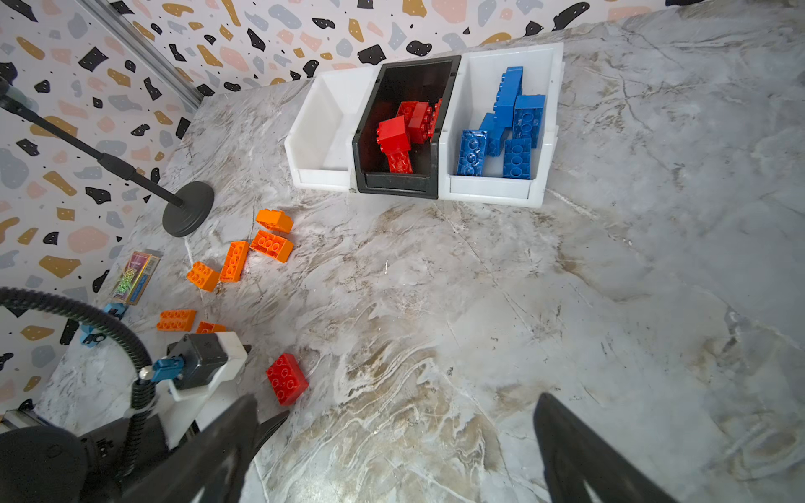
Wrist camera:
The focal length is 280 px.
Horizontal move in the image needed to bring the white bin seen at (482, 68) to the round-based black stand seen at (183, 219): left.
camera-frame move from the black bin seen at (409, 81) to the round-based black stand seen at (183, 219): 432 millimetres to the left, 181 millimetres down and 124 millimetres forward
In image terms, the vertical direction the white bin seen at (482, 68) must move to reach the round-based black stand seen at (183, 219) is down.
Pushing the round-based black stand seen at (183, 219) to the white bin seen at (482, 68) moves it, in depth from the camera, closer
